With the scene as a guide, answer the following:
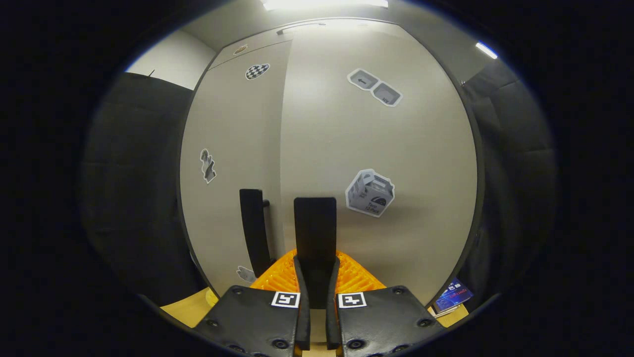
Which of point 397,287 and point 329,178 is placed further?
point 329,178

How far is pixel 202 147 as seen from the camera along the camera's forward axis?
20.6 cm

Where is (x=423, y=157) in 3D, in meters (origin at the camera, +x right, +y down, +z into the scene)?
(0.106, -0.028, 0.134)

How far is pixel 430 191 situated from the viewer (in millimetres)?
134

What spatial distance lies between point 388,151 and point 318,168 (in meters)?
0.071

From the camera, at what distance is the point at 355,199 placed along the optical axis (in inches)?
5.83

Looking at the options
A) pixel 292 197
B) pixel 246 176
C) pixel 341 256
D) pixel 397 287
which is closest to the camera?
pixel 397 287

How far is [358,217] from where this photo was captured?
14.7 cm

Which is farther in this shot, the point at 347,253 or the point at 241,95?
the point at 241,95

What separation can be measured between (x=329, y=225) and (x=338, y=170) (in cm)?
6.0

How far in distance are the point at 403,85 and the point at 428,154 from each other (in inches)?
3.79

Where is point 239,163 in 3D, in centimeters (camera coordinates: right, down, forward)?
(-10.7, -2.9, 19.6)

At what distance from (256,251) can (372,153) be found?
165 millimetres

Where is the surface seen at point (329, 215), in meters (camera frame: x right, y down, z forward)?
(0.009, 0.029, 0.120)

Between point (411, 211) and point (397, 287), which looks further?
point (411, 211)

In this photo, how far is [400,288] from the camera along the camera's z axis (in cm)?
6.0

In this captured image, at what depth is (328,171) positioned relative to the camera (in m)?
0.150

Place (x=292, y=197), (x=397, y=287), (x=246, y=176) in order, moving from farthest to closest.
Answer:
(x=246, y=176) → (x=292, y=197) → (x=397, y=287)

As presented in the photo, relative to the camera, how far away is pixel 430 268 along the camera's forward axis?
12.9 centimetres

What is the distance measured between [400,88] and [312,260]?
0.218 metres

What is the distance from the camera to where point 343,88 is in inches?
5.66

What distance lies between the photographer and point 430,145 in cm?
13.1

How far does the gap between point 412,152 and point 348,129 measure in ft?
0.229
